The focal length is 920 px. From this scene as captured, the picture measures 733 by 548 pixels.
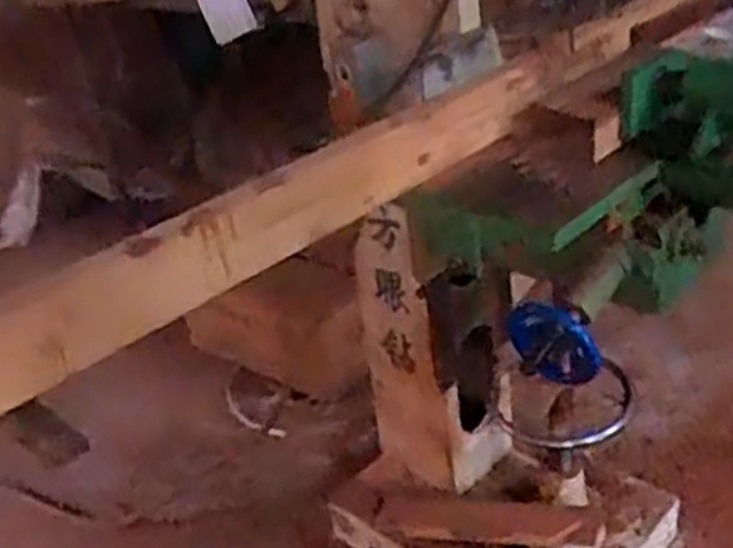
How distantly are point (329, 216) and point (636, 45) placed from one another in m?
0.53

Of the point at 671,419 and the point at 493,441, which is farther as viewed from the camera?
the point at 671,419

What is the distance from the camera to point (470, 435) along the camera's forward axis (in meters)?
1.55

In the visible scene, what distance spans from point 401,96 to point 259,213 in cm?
44.9

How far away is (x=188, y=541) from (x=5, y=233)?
4.065 ft

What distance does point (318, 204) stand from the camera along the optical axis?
916mm

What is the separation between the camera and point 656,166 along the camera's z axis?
0.98 meters

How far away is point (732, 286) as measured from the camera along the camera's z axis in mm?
1895

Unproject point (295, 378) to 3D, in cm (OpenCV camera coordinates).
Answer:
(-15.9, 23.8, 211.8)

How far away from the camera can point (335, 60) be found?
1263 millimetres

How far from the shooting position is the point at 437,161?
1.01 metres

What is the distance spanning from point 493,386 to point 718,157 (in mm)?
664

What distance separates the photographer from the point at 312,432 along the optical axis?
2.10m

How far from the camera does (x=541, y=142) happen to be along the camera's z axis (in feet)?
3.35

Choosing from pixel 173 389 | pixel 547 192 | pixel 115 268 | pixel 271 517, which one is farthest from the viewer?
pixel 173 389

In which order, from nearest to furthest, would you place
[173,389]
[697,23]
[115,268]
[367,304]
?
[115,268] < [697,23] < [367,304] < [173,389]

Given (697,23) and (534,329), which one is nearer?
(534,329)

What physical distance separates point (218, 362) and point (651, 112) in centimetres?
123.9

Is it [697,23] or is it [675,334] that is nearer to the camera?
[697,23]

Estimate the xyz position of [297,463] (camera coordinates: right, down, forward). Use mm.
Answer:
(-154, 426, 2099)

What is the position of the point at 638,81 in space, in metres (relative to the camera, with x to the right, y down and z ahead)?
(0.300, -0.213, 1.000)

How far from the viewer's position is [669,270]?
1.08 meters

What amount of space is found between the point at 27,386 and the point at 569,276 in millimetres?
585
